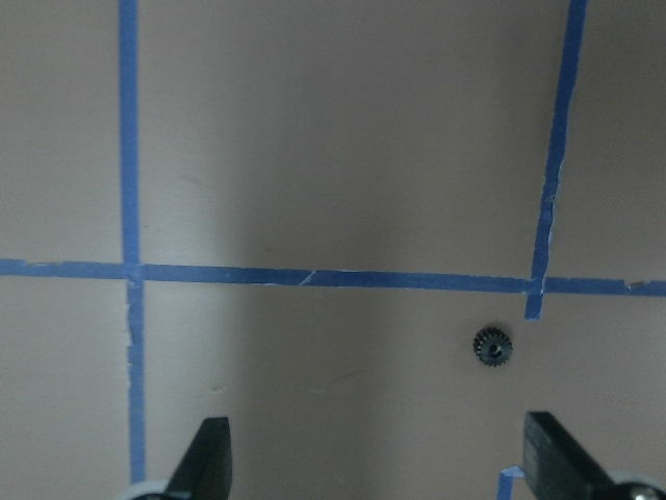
State the lateral offset of the small black toothed bearing gear with respect to the gripper tips. (Unit: centimetres) 8.5 centimeters to the right
Would moving the gripper 7 centimeters in its pointing direction leave it still before the small black toothed bearing gear? Reply YES or NO. YES
